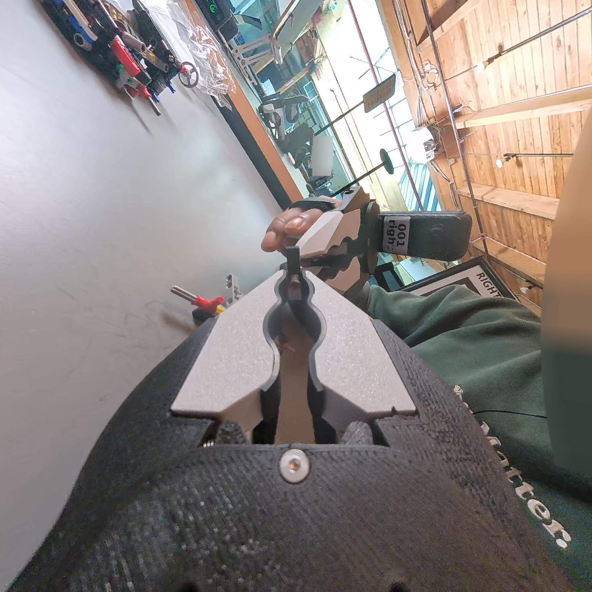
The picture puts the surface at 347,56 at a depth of 472.2 cm.
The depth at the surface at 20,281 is 9.4 cm.
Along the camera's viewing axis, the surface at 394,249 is 27.3 cm out.
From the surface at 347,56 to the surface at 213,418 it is 660.9 cm.
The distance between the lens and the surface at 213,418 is 6.3 cm.
